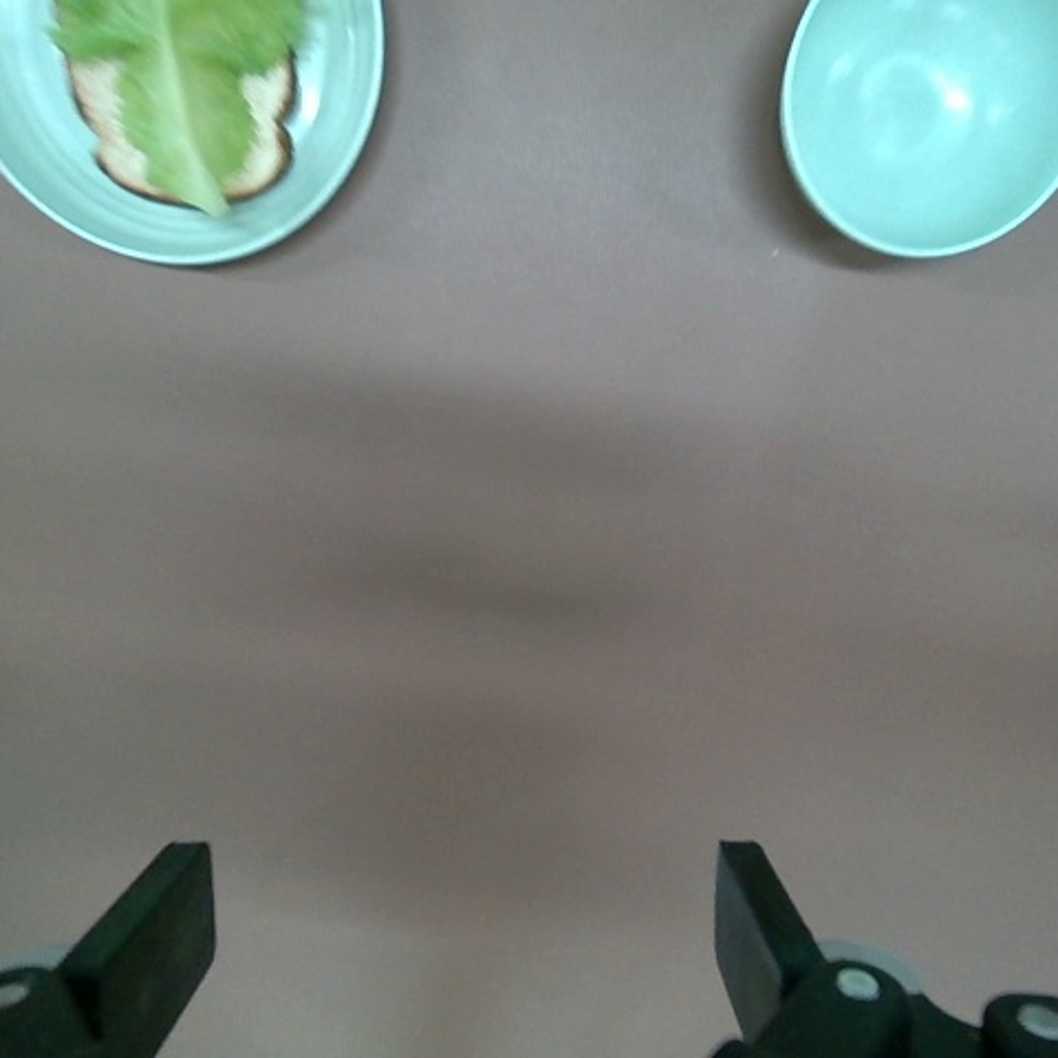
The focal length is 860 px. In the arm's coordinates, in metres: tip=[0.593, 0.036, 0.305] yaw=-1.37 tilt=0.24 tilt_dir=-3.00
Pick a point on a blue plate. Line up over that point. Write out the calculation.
Blue plate: pixel (1, 65)
Spot straight below the gripper: (507, 467)
Gap right in the picture ≈ -0.227 m
Gap up in the picture ≈ 0.197 m
Picture right, in the arm's axes = (cos(yaw), sin(yaw)) = (cos(-1.37), sin(-1.37)) = (0.199, -0.980)
Picture up, in the arm's axes = (-sin(yaw), cos(yaw)) = (0.980, 0.199)
Move = gap right · picture right + gap up · picture up = -0.227 · (0.199, -0.980) + 0.197 · (0.980, 0.199) = (0.148, 0.262) m
Goal = tip + move = (0.593, 0.036) + (0.148, 0.262) = (0.741, 0.298) m
Distance to move = √(0.148² + 0.262²) = 0.301 m
Lined up to begin with (within 0.02 m)? 0.301 ≥ 0.02, so no
